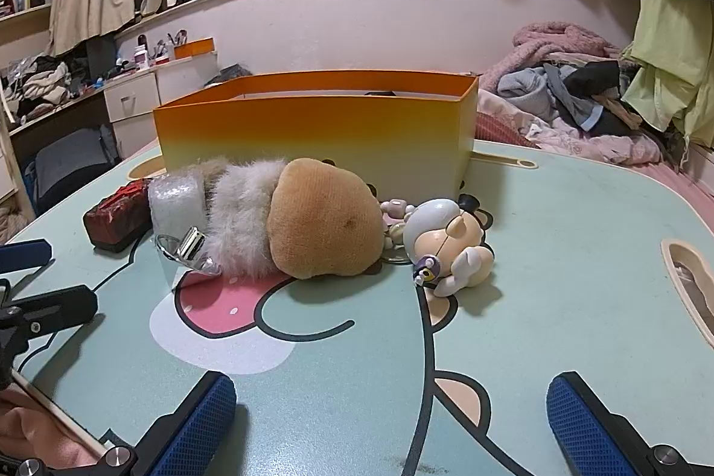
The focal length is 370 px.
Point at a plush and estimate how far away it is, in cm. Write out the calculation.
Pixel: (325, 224)
Endpoints: (325, 163), (325, 274)
Apparent size = 274 - 163 = 111 px
True size ≈ 4.9 cm
Distance = focal length × true size / apparent size = 370 × 4.9 / 111 = 16.3 cm
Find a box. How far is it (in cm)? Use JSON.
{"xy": [406, 137], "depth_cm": 20.8}
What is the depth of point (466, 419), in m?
0.12
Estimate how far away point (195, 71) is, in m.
1.27
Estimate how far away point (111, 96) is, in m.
1.05
